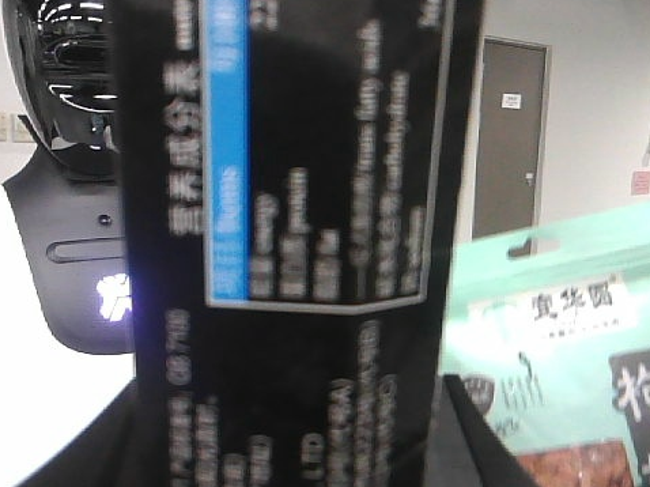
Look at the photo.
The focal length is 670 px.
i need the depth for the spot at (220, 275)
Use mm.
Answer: Approximately 63 mm.
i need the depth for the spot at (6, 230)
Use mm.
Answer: Approximately 667 mm.
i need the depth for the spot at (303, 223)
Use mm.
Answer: Approximately 62 mm.
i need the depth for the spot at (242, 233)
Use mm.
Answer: Approximately 62 mm.
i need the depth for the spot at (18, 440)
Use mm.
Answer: Approximately 644 mm.
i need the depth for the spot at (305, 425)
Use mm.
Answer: Approximately 68 mm.
